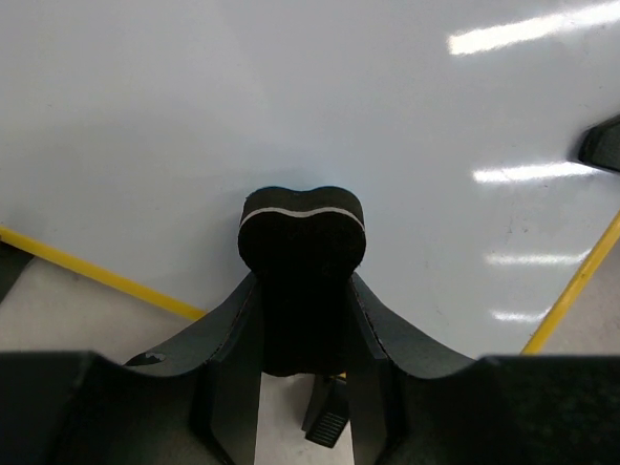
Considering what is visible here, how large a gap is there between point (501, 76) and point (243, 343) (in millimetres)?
126

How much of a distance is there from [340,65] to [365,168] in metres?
0.037

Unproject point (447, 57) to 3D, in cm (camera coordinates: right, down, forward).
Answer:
(4.8, -6.1, 14.3)

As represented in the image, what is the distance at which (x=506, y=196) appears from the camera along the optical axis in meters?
0.153

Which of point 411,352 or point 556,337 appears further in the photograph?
point 556,337

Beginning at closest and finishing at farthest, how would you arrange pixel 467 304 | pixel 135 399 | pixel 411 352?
pixel 135 399 < pixel 411 352 < pixel 467 304

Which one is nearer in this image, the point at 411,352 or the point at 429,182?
the point at 411,352

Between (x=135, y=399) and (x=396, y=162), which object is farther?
(x=396, y=162)

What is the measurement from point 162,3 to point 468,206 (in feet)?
0.434

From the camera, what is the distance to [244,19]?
0.143 meters

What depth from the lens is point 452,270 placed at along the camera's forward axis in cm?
16.1

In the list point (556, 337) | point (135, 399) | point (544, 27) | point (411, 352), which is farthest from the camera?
point (556, 337)

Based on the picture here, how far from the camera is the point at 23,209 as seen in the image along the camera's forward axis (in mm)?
160

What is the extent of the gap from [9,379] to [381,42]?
0.143m

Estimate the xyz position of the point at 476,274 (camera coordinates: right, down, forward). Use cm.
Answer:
(6.5, 1.6, 16.1)

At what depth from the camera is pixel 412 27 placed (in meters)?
0.141

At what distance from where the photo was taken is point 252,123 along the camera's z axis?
150 mm

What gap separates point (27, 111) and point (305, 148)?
0.345 feet

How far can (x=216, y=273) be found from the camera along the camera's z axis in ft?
0.539

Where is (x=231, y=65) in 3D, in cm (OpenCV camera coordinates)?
(-2.8, -5.9, 14.6)

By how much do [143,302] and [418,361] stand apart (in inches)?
5.91

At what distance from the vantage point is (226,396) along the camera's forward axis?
7.0 centimetres

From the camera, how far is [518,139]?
0.148 metres
